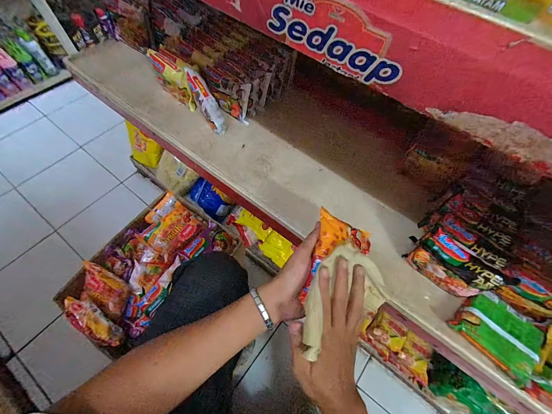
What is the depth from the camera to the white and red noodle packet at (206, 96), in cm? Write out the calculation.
Edges: (184, 66), (224, 133)
Real size across the line of sight ≈ 19.2 cm
Size in pixels = √((224 − 184)² + (133 − 66)²) = 78 px
Focal length ≈ 250 px
Distance = focal length × real size / size in pixels = 250 × 19.2 / 78 = 61.5 cm
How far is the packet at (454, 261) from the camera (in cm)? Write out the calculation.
Edges: (430, 232), (514, 285)
Real size across the line of sight ≈ 18.0 cm
Size in pixels = √((514 − 430)² + (285 − 232)²) = 99 px
Distance = focal length × real size / size in pixels = 250 × 18.0 / 99 = 45.5 cm
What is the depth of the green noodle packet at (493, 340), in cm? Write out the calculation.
Edges: (465, 301), (538, 364)
Real size across the line of sight ≈ 16.7 cm
Size in pixels = √((538 − 465)² + (364 − 301)²) = 96 px
Distance = focal length × real size / size in pixels = 250 × 16.7 / 96 = 43.5 cm
